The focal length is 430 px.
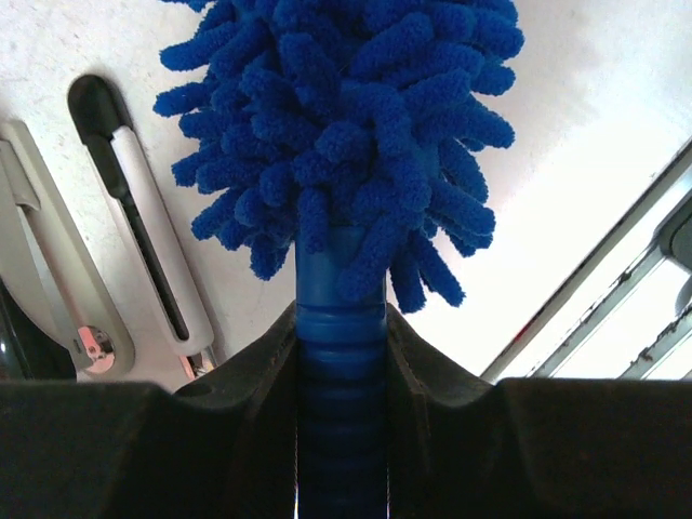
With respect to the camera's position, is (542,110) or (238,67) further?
(542,110)

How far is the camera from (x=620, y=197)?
0.591 ft

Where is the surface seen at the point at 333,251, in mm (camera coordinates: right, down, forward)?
(-3, -2, 106)

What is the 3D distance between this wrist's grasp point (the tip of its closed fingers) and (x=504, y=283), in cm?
8.9

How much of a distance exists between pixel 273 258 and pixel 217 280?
12.1cm

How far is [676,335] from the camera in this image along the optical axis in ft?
0.613

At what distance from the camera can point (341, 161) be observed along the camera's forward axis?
96mm

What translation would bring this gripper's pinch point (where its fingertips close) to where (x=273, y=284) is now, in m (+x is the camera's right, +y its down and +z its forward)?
(-0.036, -0.005, 0.070)

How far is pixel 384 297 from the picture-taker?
11.2 centimetres

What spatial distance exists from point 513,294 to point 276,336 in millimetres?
130

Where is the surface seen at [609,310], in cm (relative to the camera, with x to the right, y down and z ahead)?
(11.9, 2.3, 19.0)

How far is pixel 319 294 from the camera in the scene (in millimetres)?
108

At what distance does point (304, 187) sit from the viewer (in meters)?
0.101

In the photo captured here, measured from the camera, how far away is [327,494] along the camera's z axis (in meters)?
0.108

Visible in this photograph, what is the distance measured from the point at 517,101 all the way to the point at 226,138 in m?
0.136

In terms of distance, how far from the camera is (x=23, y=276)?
0.204 meters

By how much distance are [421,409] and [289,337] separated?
0.049 meters

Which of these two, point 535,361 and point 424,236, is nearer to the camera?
point 424,236

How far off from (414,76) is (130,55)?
181mm

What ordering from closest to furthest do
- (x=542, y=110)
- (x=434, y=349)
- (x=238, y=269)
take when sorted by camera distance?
(x=434, y=349) → (x=542, y=110) → (x=238, y=269)

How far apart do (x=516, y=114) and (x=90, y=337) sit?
245 mm

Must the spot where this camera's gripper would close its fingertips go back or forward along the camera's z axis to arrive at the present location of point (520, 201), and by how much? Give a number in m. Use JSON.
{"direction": "forward", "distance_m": 0.039}

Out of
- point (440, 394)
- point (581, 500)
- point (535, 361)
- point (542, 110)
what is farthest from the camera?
point (535, 361)

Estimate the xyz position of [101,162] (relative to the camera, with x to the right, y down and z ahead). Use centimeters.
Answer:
(-12.2, -4.8, 21.0)

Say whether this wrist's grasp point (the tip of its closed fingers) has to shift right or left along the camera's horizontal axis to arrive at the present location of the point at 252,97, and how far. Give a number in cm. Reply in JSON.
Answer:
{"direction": "left", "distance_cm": 1.9}

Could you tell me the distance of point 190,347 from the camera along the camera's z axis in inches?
8.79

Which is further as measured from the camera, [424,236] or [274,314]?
[274,314]
